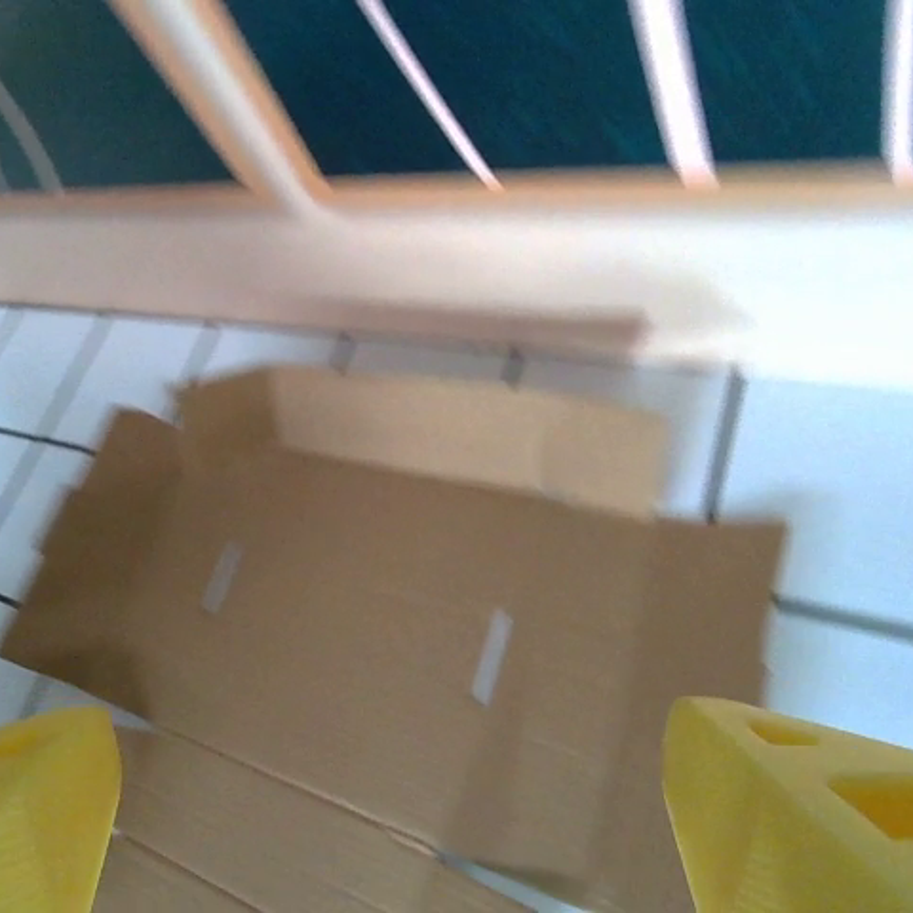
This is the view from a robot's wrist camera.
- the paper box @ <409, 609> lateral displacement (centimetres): right 1.5
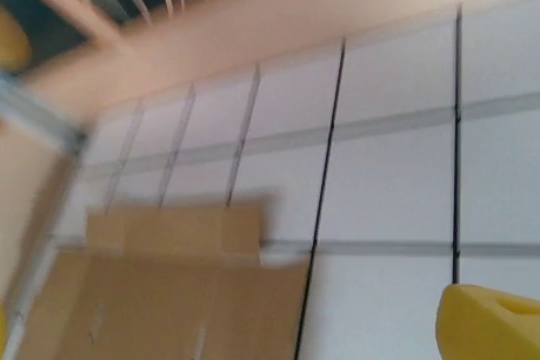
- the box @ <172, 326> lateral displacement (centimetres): left 3.4
